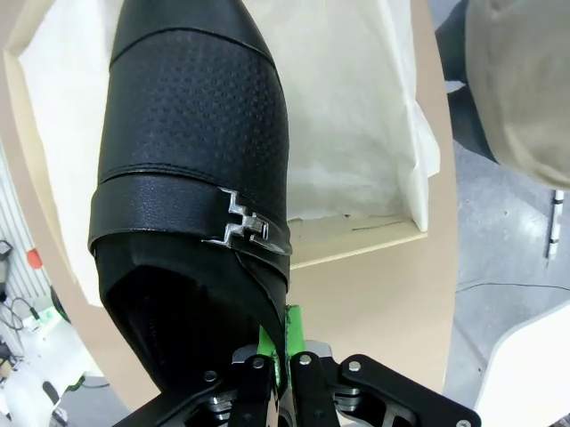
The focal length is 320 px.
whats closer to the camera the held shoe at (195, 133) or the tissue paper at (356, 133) The held shoe, it seems.
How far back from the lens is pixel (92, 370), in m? Somewhere near 0.634 m.
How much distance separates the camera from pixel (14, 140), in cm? Estimated at 34.2 cm.
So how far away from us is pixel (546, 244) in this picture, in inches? It's about 52.5 in away.
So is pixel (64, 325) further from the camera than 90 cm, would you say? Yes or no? No.
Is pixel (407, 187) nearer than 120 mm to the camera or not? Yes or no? No.
